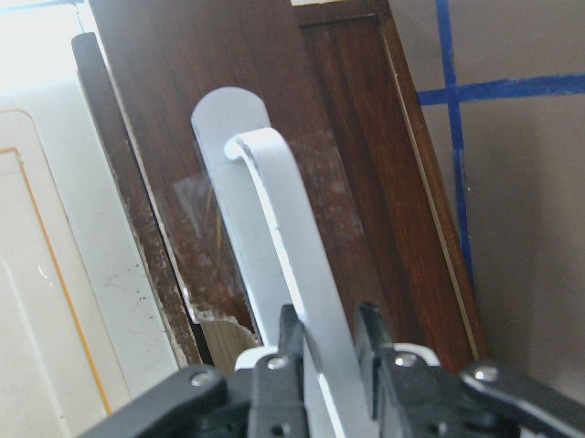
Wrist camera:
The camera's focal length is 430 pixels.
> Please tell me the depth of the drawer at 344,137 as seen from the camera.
28 centimeters
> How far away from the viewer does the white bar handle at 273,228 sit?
14 centimeters
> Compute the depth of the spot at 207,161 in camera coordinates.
16 centimeters
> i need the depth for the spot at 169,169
17 centimeters
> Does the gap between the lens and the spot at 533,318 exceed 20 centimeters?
yep
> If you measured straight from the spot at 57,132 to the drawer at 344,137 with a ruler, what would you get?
17 centimeters
